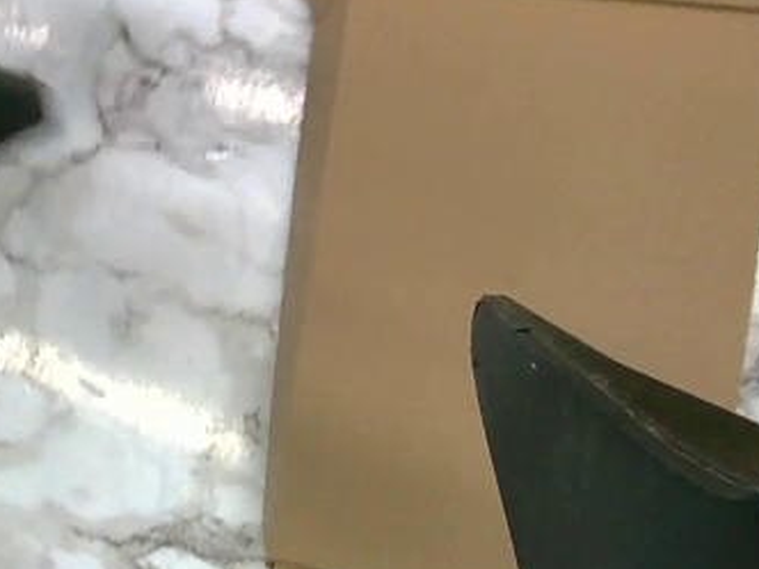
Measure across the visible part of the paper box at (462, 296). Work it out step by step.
Real size: about 14.4 cm
Edge pixels: (285, 282), (747, 321)
Apparent size = sqrt((747 - 285)^2 + (321 - 282)^2) = 464 px
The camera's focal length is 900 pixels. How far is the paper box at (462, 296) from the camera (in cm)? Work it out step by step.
Depth = focal length * real size / apparent size = 900 * 14.4 / 464 = 27.9 cm
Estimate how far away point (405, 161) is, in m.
0.288
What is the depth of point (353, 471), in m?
0.289
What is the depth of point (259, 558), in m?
0.321
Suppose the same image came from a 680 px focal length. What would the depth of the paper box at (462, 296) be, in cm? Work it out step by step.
Depth = focal length * real size / apparent size = 680 * 14.4 / 464 = 21.1 cm
